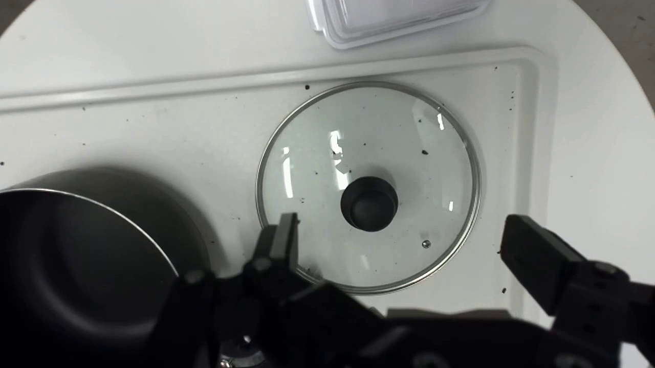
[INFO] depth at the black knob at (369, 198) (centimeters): 37.0
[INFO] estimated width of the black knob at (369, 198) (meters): 0.057
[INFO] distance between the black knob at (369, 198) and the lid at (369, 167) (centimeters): 5.4
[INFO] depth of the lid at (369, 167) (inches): 16.3
